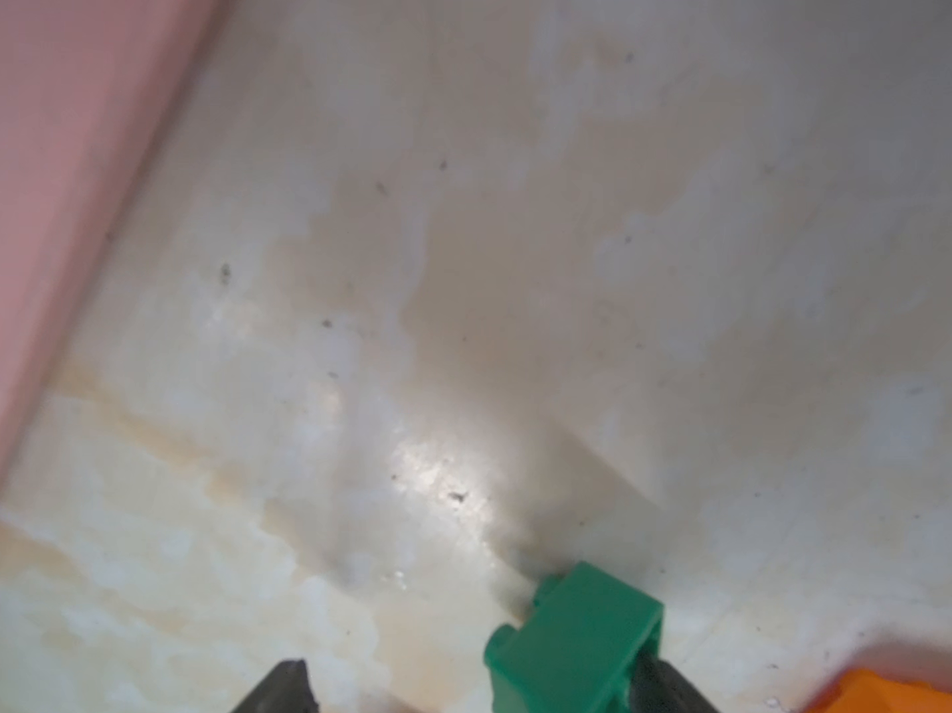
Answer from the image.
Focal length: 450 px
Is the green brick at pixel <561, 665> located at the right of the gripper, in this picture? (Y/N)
Y
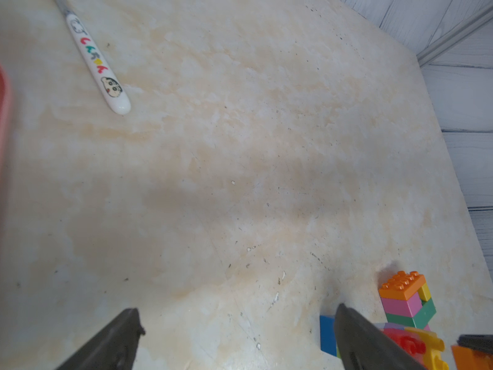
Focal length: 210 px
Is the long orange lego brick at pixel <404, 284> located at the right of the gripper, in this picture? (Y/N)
Y
